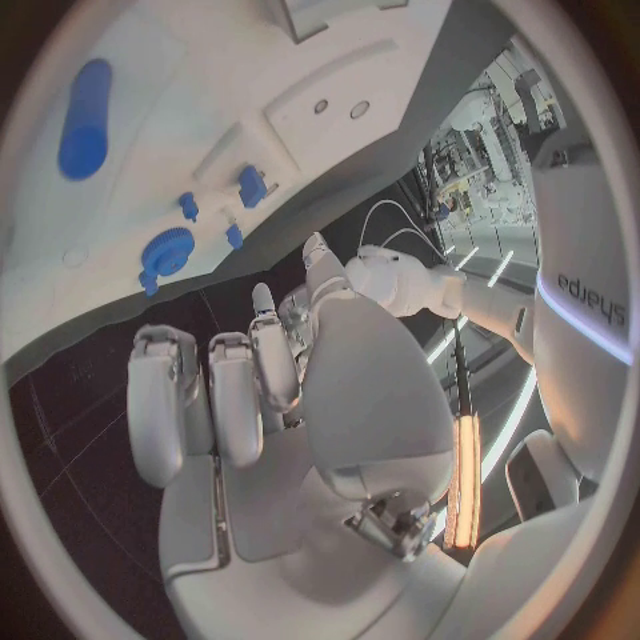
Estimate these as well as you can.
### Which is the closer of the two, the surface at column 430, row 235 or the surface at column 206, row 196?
The surface at column 206, row 196

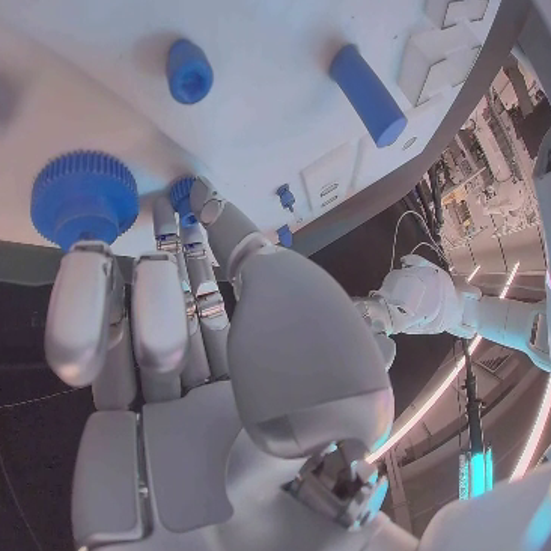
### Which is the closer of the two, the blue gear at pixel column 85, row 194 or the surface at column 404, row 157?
The blue gear at pixel column 85, row 194

